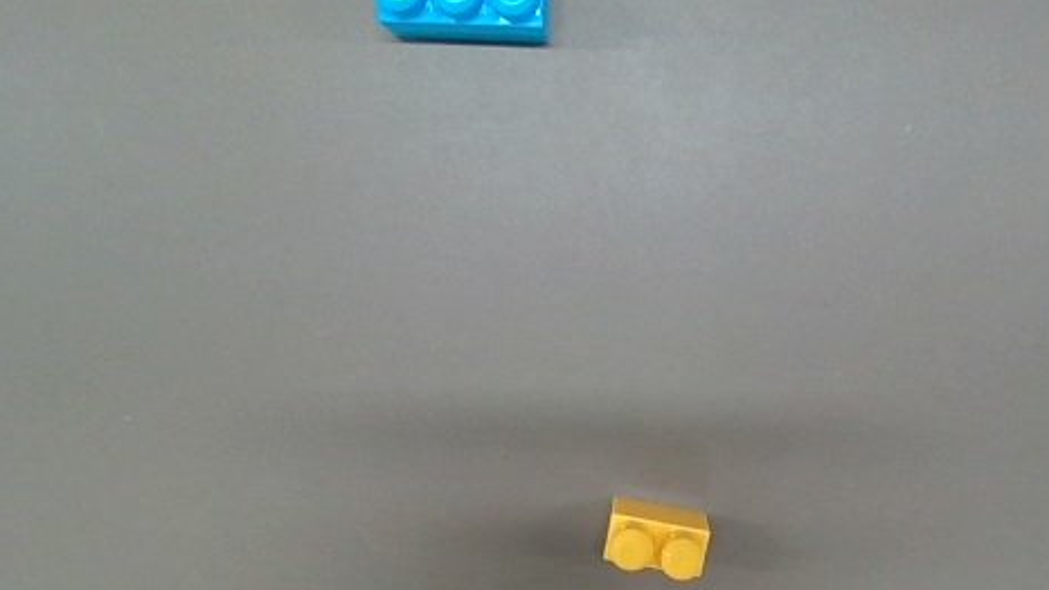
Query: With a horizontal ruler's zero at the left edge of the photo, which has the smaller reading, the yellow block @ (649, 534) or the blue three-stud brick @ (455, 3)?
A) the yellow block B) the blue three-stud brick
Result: B
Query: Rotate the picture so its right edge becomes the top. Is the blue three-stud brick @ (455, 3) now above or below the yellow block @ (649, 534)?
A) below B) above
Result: A
